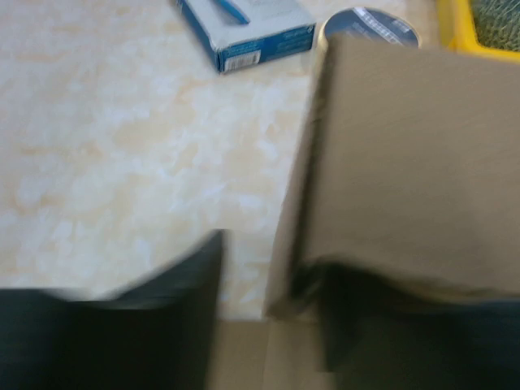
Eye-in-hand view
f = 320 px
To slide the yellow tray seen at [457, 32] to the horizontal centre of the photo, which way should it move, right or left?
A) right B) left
B
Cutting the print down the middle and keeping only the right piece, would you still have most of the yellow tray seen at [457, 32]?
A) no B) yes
B
